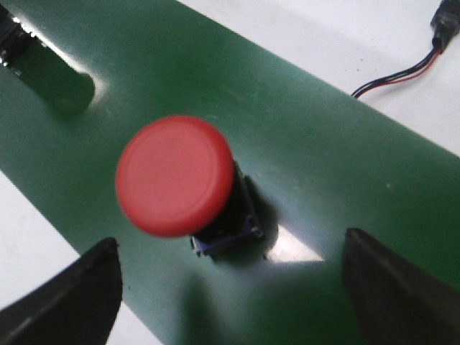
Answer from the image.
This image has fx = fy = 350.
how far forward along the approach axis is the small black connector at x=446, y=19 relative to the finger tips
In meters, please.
0.166

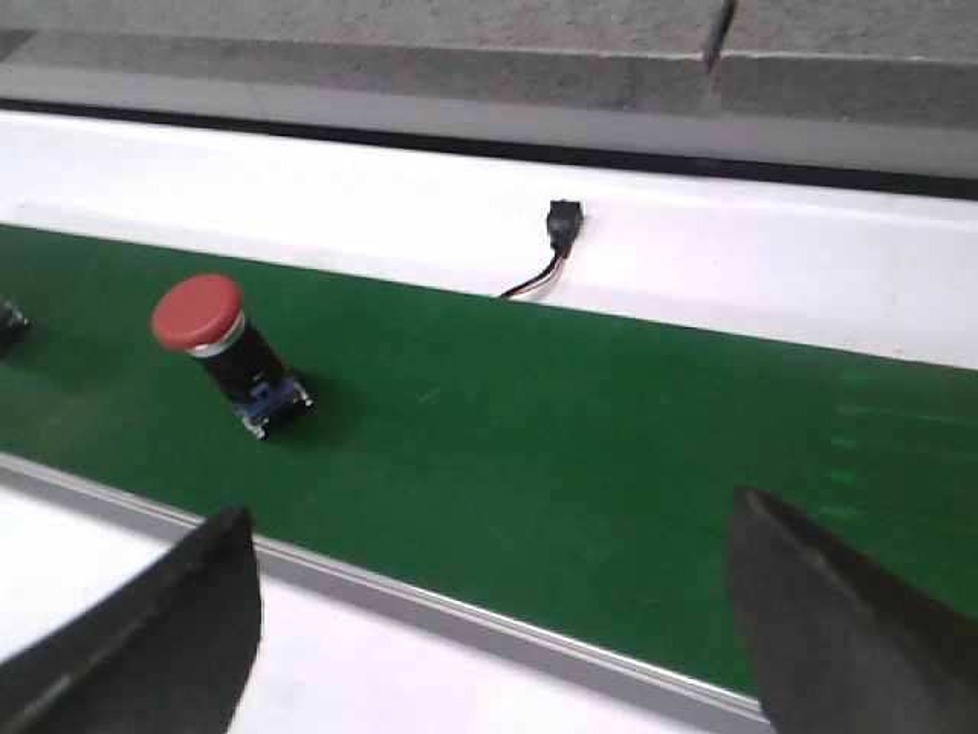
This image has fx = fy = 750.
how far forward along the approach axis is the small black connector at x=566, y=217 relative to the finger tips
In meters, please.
0.372

